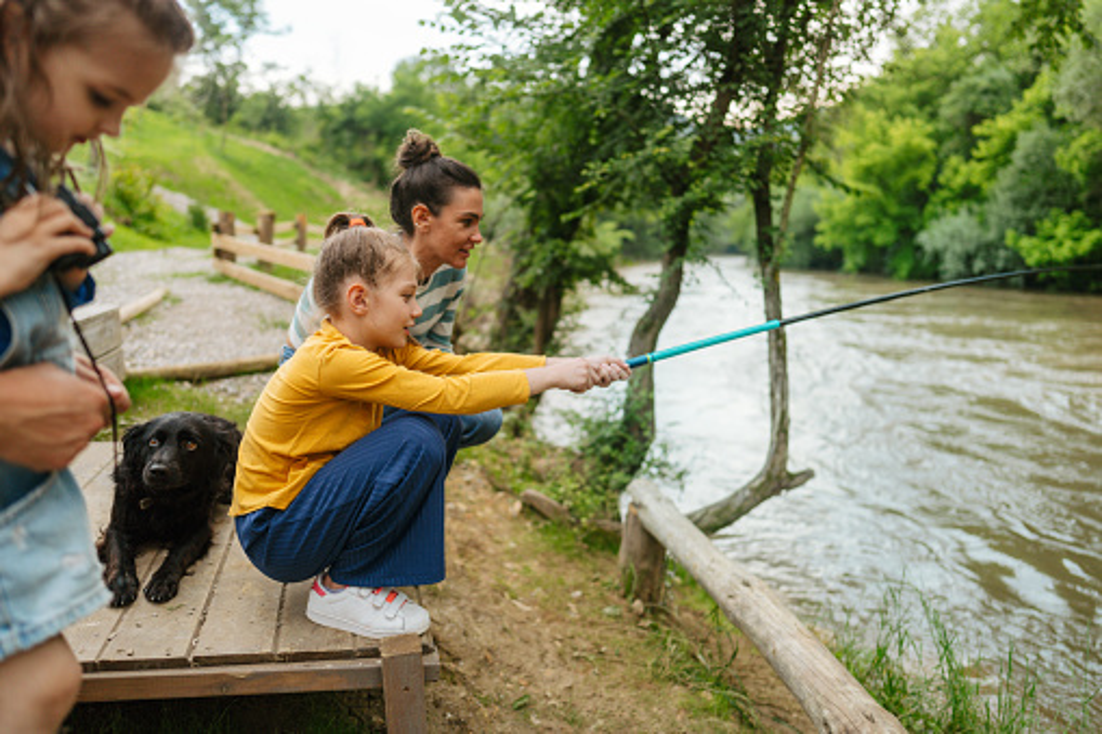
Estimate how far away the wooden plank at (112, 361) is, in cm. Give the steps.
Edge pixels: (119, 346), (119, 379)
True size: about 21.4 cm
Size in pixels = 379 - 346 = 33 px
Focal length: about 780 px
Distance from the camera = focal length * true size / size in pixels = 780 * 21.4 / 33 = 505.8 cm
